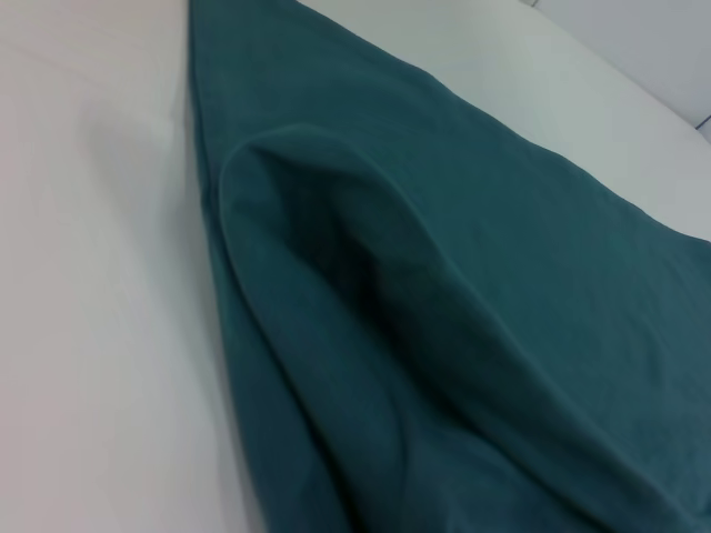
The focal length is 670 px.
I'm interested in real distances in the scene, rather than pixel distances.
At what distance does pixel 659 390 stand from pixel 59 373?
1.105ft

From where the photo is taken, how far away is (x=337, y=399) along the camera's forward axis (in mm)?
228

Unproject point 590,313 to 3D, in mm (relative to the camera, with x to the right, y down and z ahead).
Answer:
(145, 25, 407)

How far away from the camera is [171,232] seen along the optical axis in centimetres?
24.7

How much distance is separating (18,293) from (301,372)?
90 millimetres

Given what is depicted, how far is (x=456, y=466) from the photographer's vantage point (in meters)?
0.248

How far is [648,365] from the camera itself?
0.410m

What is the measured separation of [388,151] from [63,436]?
9.96 inches

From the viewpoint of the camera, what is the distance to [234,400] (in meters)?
0.218

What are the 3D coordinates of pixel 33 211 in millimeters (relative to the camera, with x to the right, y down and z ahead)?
(-100, -19, 217)

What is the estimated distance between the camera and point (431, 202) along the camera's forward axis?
0.377m

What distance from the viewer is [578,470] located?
0.926 feet

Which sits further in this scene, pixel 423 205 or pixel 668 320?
pixel 668 320

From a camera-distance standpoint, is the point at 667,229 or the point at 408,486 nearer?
the point at 408,486

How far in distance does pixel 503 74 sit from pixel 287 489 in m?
0.491

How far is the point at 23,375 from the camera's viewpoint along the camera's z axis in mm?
182

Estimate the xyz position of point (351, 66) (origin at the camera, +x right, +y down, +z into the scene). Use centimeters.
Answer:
(0.2, -12.7, 42.1)

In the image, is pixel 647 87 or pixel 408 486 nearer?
pixel 408 486

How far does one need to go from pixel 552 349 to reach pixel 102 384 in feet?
0.785

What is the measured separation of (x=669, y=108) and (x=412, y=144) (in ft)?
2.467

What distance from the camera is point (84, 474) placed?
0.577 ft

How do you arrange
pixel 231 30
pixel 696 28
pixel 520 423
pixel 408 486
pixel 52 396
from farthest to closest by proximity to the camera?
pixel 696 28 → pixel 231 30 → pixel 520 423 → pixel 408 486 → pixel 52 396

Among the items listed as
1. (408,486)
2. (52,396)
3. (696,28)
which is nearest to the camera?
(52,396)
